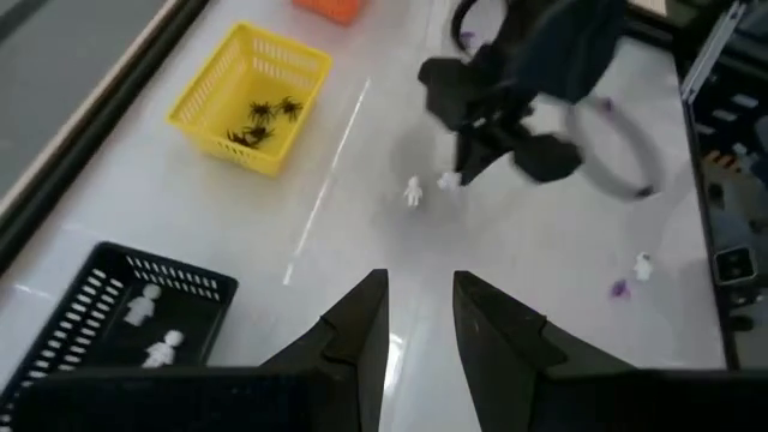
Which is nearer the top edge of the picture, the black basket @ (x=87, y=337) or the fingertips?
the fingertips
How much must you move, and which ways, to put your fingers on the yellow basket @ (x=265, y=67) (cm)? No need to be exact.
15 to the left; 7 up; 39 forward
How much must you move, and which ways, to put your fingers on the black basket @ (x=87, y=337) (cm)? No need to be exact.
25 to the left; 14 down; 16 forward
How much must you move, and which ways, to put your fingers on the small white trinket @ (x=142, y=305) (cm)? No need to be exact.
22 to the left; 12 down; 18 forward
